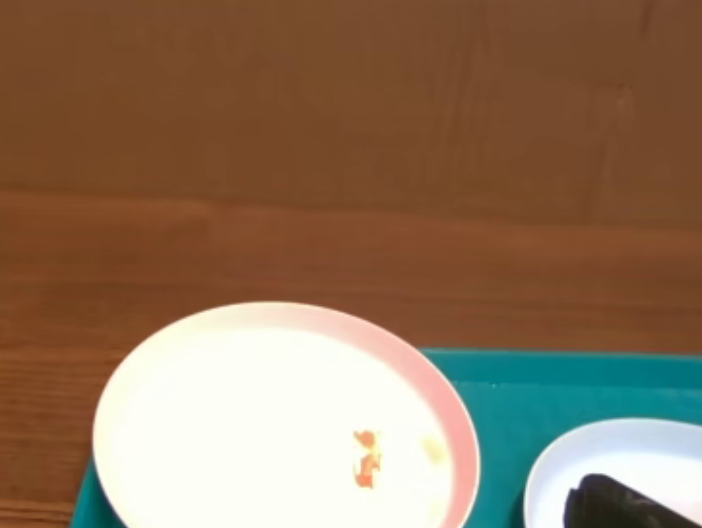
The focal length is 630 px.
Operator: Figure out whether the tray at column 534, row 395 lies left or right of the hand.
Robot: right
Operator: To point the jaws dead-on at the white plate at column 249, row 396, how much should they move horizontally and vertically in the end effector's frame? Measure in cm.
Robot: 0.7 to the left, 14.0 down
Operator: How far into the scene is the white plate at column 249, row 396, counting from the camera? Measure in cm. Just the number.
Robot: 35.1
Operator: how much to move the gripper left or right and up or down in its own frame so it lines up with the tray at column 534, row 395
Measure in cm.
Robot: 16.6 to the right, 16.0 down
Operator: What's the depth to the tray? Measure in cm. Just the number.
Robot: 38.3
